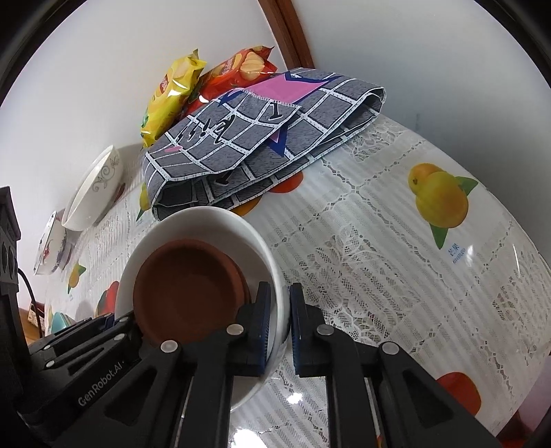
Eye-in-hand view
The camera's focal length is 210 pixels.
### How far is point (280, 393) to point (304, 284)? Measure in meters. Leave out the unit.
0.078

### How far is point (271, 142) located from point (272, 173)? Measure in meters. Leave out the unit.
0.038

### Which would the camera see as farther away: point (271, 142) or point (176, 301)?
point (271, 142)

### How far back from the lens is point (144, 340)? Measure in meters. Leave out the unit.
0.100

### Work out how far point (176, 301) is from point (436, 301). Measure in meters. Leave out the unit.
0.167

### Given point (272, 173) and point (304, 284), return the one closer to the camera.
point (304, 284)

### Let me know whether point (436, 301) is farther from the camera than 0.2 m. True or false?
False

